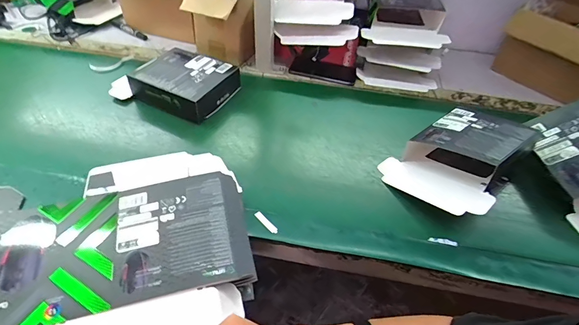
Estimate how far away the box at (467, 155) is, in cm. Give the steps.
Opposite edges: (385, 159), (492, 207)
True size ≈ 21.3 cm
Size in pixels = √((492 − 385)² + (207 − 159)²) = 117 px
Focal length ≈ 360 px
Depth = focal length × true size ÷ size in pixels = 360 × 21.3 ÷ 117 = 65.5 cm
